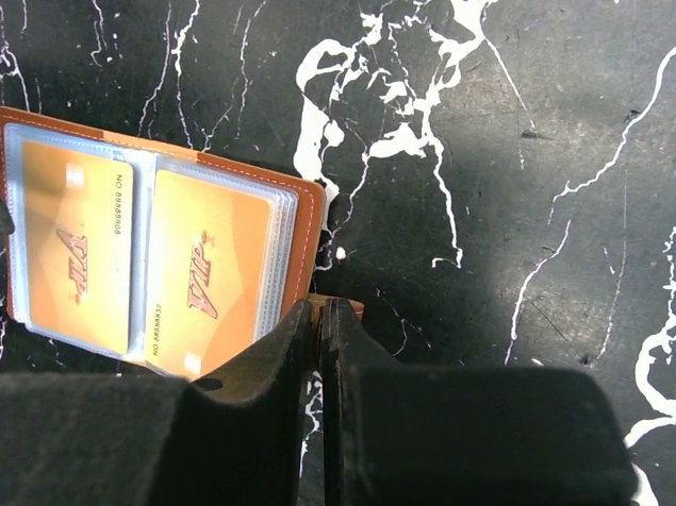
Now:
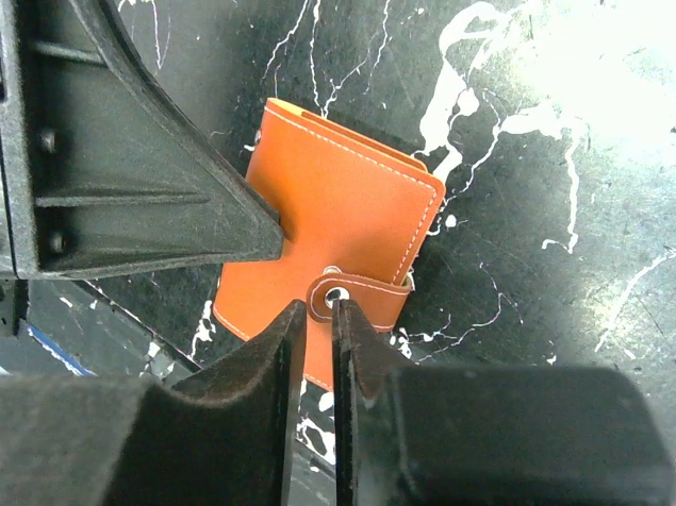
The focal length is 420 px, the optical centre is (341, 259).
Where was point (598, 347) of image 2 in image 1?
[507, 359]
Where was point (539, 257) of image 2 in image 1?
[431, 277]
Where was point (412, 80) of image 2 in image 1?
[278, 119]
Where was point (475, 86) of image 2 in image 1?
[337, 117]
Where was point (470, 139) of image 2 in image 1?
[342, 169]
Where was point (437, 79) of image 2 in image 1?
[300, 115]
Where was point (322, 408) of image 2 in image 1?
hidden
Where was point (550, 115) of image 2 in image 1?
[412, 136]
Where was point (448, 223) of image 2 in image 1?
[339, 256]
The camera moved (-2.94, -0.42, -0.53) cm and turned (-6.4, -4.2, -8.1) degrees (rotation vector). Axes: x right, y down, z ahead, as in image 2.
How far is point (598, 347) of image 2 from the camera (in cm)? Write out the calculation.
Match in image 1: (507, 359)
Lens distortion: small
Without the rotation = (507, 359) rotated by (6.4, 4.2, 8.1) degrees = (526, 337)
Disparity in x = 526 - 598 = -72 px
Pixels from centre = 526 - 341 = 185 px
Depth = (focal length · move right - pixels from centre · move ahead) / disparity = (420 · (-2.94) - 185 · (-0.53)) / (-72) = (-1234.8 - (-98.05)) / (-72) = -1136.75 / (-72) = 15.8 cm
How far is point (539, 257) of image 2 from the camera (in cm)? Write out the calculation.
Match in image 1: (431, 277)
Lens distortion: small
Without the rotation = (431, 277) rotated by (6.4, 4.2, 8.1) degrees = (463, 245)
Disparity in x = 463 - 539 = -76 px
Pixels from centre = 463 - 341 = 122 px
Depth = (focal length · move right - pixels from centre · move ahead) / disparity = (420 · (-2.94) - 122 · (-0.53)) / (-76) = (-1234.8 - (-64.66)) / (-76) = -1170.14 / (-76) = 15.4 cm
